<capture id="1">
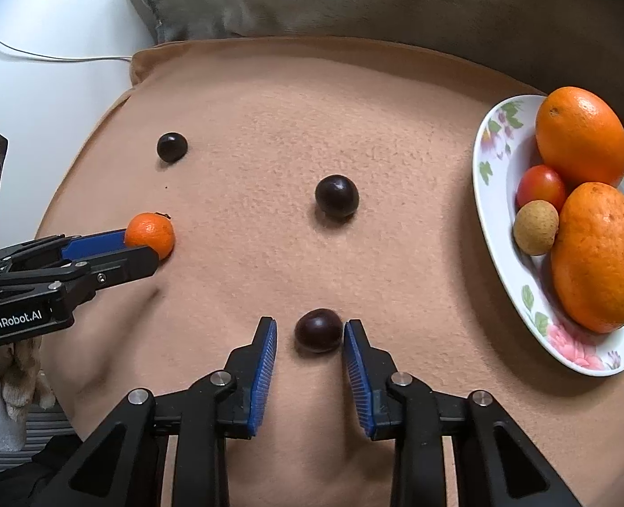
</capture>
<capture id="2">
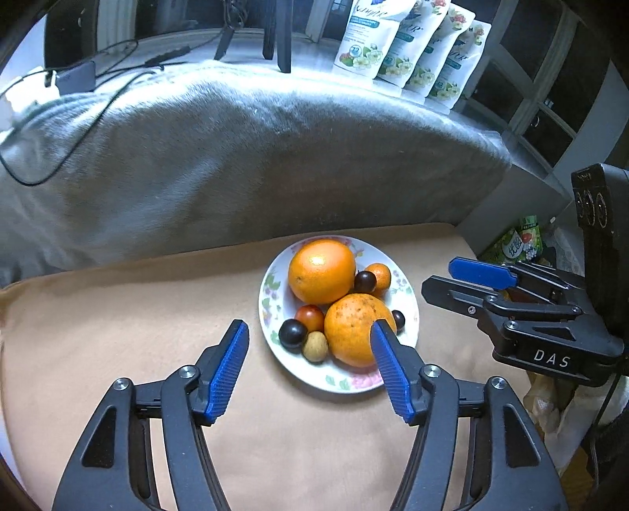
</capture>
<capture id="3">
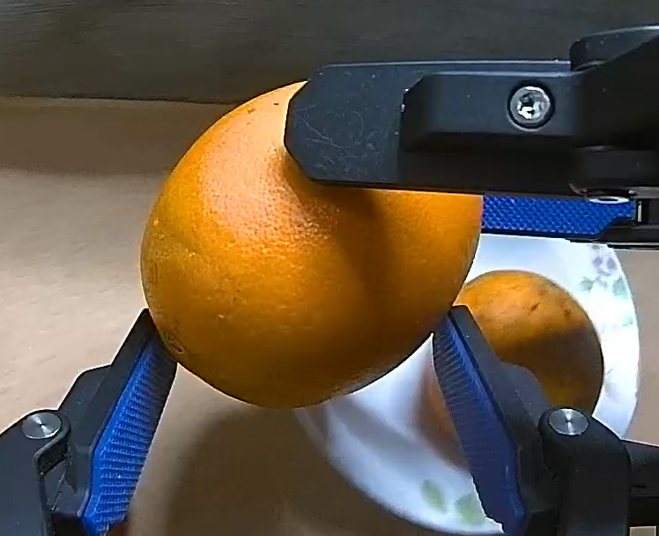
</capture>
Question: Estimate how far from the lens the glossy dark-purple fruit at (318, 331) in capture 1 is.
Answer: 12.1 centimetres

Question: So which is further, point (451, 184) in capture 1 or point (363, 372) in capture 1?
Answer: Point (451, 184) in capture 1

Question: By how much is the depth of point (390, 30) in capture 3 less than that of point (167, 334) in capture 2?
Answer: 2.9 centimetres

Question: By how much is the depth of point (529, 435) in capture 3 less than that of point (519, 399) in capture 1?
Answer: 2.1 centimetres

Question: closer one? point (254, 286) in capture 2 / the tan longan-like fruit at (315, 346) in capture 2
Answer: The tan longan-like fruit at (315, 346) in capture 2

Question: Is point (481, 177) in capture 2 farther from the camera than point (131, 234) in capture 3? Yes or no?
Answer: Yes

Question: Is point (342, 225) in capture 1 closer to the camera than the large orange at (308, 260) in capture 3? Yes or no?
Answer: No

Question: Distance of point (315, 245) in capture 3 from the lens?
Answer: 8.3 centimetres

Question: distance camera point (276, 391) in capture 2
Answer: 21.1 centimetres

